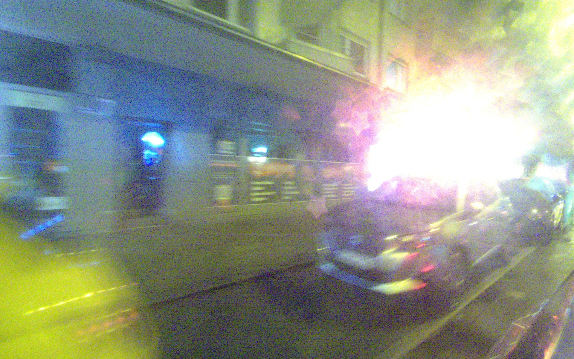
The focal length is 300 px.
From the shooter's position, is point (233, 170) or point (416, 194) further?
point (233, 170)

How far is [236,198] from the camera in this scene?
7725 mm

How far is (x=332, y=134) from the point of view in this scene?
10.1 meters

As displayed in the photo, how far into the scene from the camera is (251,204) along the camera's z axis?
7990 mm

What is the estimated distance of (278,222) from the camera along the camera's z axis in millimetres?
7470

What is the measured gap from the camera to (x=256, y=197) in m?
8.09

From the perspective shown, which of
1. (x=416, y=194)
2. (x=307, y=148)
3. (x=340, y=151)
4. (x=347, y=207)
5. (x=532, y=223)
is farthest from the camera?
(x=340, y=151)

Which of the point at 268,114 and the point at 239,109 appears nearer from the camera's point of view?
the point at 239,109

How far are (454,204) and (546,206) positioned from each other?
14.7 ft

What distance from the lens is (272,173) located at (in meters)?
8.44

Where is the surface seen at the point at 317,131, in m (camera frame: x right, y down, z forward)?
(1.13, -1.43, 9.81)

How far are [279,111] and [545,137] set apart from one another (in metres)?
61.9

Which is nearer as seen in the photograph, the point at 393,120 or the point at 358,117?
the point at 358,117

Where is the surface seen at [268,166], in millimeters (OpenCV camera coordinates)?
(-419, -257, 8340)

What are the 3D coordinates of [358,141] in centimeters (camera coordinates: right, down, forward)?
(282, -126, 1105)

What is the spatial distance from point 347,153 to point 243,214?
16.8ft

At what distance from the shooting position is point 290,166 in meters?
8.90

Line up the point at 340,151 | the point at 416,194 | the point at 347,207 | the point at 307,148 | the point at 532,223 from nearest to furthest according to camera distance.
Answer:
1. the point at 347,207
2. the point at 416,194
3. the point at 532,223
4. the point at 307,148
5. the point at 340,151

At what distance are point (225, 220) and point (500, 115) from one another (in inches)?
894

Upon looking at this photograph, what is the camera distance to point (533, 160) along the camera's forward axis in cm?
4851

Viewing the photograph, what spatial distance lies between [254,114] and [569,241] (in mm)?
8282

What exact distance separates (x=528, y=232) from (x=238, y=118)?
284 inches

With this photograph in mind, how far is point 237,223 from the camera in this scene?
7168mm
